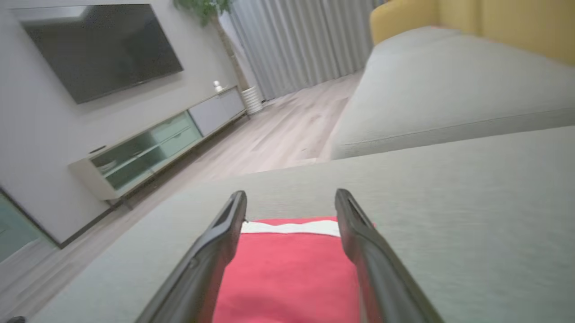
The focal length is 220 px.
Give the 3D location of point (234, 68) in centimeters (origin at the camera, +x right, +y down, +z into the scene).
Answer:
(-80.7, -168.1, 332.5)

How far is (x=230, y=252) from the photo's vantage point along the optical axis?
0.277ft

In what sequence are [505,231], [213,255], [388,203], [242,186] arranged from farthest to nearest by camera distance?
[242,186] → [388,203] → [505,231] → [213,255]

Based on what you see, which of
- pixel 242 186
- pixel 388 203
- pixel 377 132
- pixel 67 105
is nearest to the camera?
pixel 388 203

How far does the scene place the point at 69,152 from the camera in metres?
1.676

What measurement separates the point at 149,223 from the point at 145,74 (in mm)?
2311

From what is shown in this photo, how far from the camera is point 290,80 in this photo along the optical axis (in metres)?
3.678

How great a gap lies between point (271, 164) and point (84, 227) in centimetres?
162.4

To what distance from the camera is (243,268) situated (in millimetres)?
183

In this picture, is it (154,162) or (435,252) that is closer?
(435,252)

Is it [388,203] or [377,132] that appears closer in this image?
[388,203]

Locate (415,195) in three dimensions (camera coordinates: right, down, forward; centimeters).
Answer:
(14.2, 1.8, 24.5)

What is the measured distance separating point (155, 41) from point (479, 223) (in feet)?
9.854

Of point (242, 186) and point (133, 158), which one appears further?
point (133, 158)

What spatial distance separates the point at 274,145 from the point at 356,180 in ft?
5.015

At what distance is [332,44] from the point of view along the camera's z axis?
10.437 feet

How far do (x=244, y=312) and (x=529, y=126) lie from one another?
21.90 inches

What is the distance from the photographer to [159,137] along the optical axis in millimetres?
2000

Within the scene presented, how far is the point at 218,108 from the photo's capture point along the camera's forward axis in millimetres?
2590

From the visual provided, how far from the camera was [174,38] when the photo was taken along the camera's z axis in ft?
8.399

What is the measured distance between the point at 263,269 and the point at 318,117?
1.933 metres

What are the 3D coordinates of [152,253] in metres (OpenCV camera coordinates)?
(-0.222, 0.122, 0.360)

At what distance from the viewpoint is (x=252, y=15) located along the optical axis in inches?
131.32
